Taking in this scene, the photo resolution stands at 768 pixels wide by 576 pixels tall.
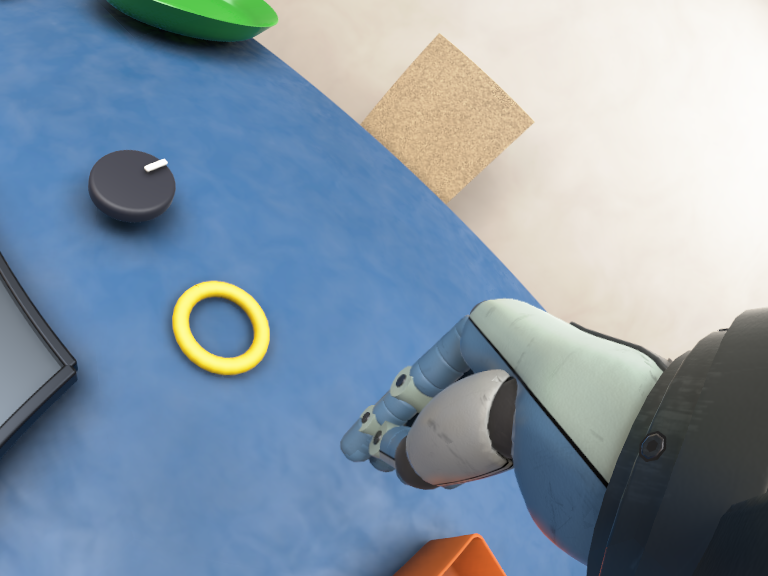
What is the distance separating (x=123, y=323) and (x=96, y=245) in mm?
66

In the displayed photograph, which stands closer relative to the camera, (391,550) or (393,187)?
(391,550)

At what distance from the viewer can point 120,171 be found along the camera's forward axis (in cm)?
21.8

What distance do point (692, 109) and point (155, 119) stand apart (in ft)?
5.94

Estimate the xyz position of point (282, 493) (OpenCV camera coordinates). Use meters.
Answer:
(-0.065, 0.132, 0.207)

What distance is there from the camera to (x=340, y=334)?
1.050 ft

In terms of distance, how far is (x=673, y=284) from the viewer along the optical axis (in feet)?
4.79

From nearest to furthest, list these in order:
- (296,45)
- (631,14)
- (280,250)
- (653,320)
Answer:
(280,250) → (631,14) → (296,45) → (653,320)

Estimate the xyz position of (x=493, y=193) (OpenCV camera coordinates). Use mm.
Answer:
(493, -426, 1582)

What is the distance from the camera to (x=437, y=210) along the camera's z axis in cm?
61.6

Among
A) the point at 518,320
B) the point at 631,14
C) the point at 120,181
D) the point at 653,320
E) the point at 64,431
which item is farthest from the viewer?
the point at 653,320

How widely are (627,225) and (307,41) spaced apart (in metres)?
1.72

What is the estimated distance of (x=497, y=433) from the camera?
0.07 m

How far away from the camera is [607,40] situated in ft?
3.49

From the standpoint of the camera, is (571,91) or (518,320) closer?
(518,320)

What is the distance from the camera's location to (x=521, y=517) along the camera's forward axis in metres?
0.32

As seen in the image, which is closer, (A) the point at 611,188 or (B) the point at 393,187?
(B) the point at 393,187

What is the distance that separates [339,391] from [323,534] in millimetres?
113

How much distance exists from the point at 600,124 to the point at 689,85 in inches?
18.91

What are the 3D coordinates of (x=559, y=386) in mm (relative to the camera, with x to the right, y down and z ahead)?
(32, 18, 60)

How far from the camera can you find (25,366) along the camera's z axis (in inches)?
5.18

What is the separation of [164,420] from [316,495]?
11.1 centimetres

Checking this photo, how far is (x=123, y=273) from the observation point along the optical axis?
21.6cm
